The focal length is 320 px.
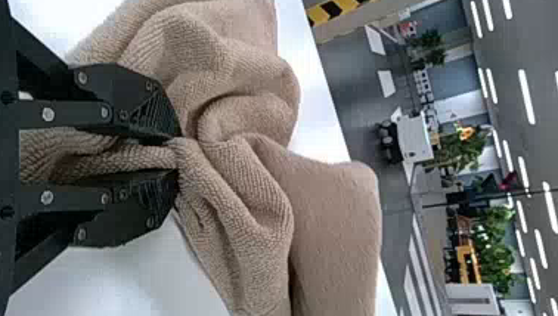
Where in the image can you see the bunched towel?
(232, 127)

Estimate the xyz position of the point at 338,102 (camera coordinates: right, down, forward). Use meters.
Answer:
(0.651, -0.601, 3.452)

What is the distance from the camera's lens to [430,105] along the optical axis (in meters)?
11.987

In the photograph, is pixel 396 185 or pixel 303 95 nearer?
pixel 303 95

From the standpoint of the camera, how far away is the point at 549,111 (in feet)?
18.811

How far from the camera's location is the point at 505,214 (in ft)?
32.664

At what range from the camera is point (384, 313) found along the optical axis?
0.511 m

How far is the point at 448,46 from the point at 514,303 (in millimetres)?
8889

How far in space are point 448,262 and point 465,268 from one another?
603mm

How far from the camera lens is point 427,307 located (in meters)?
5.064

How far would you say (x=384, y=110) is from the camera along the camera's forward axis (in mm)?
5890

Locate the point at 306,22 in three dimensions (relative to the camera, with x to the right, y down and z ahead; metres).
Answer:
(0.043, -0.210, 0.493)

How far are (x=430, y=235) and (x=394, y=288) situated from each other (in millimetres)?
3717

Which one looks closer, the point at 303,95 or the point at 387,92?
the point at 303,95

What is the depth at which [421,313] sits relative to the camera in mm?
4557

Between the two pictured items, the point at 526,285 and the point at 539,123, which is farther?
the point at 526,285

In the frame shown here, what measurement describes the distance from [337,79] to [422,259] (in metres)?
3.867

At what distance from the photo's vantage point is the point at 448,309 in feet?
21.357
